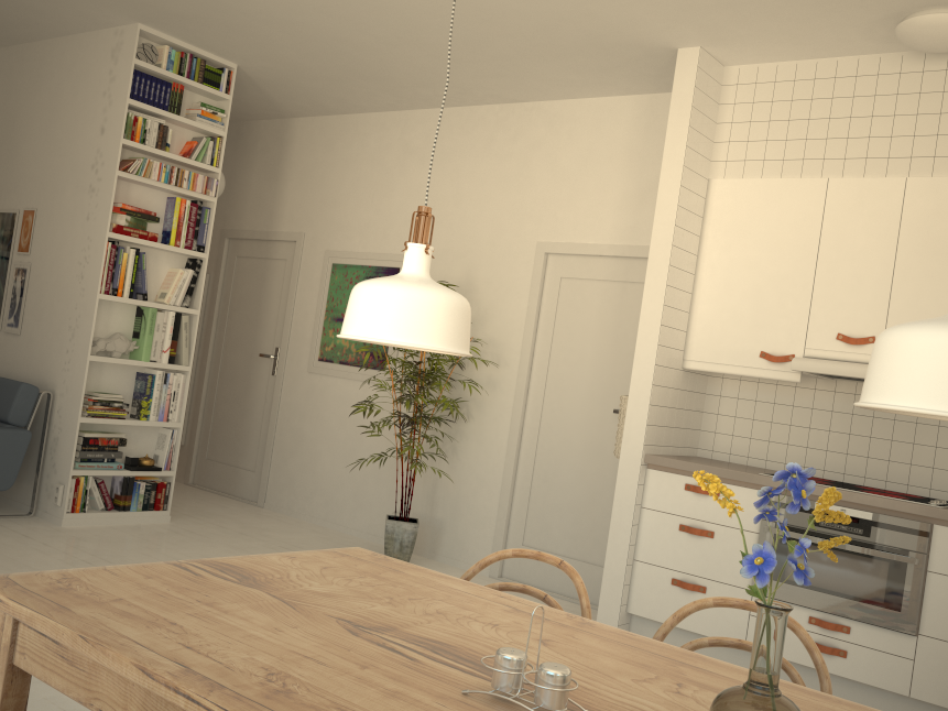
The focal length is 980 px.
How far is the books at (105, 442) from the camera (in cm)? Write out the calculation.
Opposite edges: (78, 442), (126, 442)
Actual size ~ 28.6 cm
Size in pixels = 126 - 78 = 48 px
Distance from the camera = focal length * actual size / size in pixels = 980 * 28.6 / 48 = 583.9 cm
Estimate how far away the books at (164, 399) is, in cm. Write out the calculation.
Opposite edges: (168, 372), (161, 420)
Actual size ~ 30.2 cm
Size in pixels = sqrt((168 - 161)**2 + (420 - 372)**2) = 49 px
Distance from the camera = focal length * actual size / size in pixels = 980 * 30.2 / 49 = 604.0 cm
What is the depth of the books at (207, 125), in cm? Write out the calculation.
Opposite edges: (185, 118), (225, 129)
Actual size ~ 25.6 cm
Size in pixels = sqrt((225 - 185)**2 + (129 - 118)**2) = 41 px
Distance from the camera = focal length * actual size / size in pixels = 980 * 25.6 / 41 = 611.9 cm
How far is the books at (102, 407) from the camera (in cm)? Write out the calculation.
Opposite edges: (84, 406), (125, 409)
Actual size ~ 24.2 cm
Size in pixels = sqrt((125 - 84)**2 + (409 - 406)**2) = 41 px
Distance from the camera = focal length * actual size / size in pixels = 980 * 24.2 / 41 = 578.4 cm
